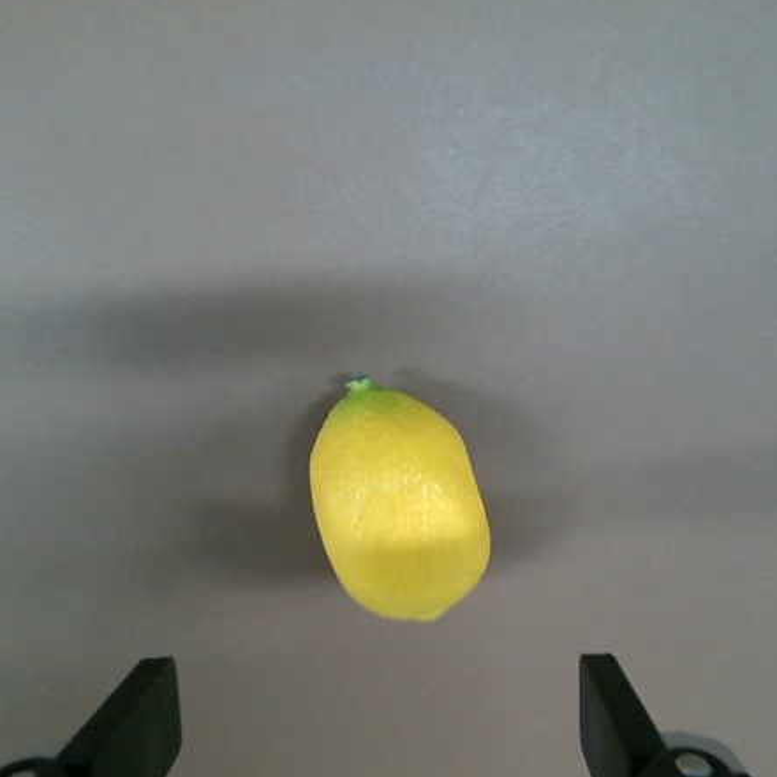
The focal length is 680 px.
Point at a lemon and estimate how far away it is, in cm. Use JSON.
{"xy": [400, 508], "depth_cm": 22.3}
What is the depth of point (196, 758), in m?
0.317
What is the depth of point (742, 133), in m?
0.251
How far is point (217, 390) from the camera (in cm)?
27.3
